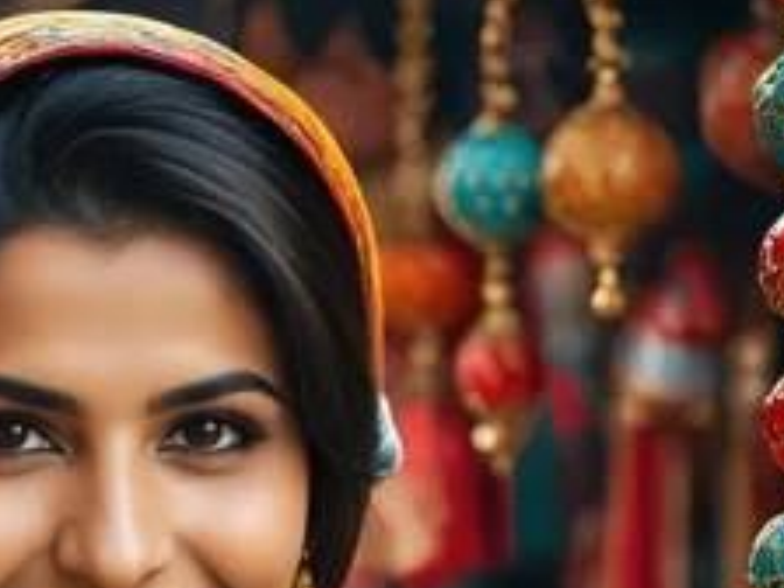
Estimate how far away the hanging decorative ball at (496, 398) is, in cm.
352.1
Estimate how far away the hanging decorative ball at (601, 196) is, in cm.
325.8
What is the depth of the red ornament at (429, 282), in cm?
385.9
